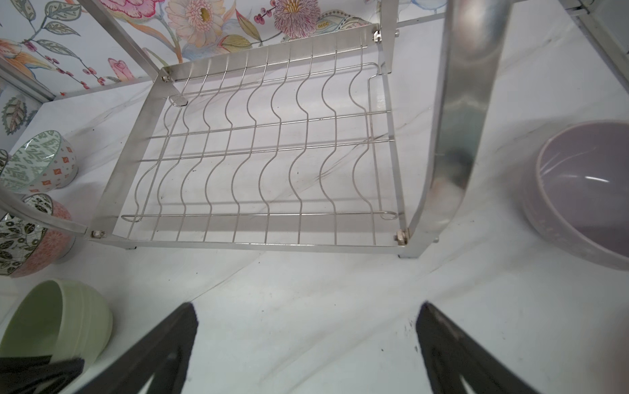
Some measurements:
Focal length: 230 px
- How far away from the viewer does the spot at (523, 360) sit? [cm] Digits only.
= 20.5
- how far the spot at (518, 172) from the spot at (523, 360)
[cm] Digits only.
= 17.0
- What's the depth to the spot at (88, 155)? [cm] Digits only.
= 43.0
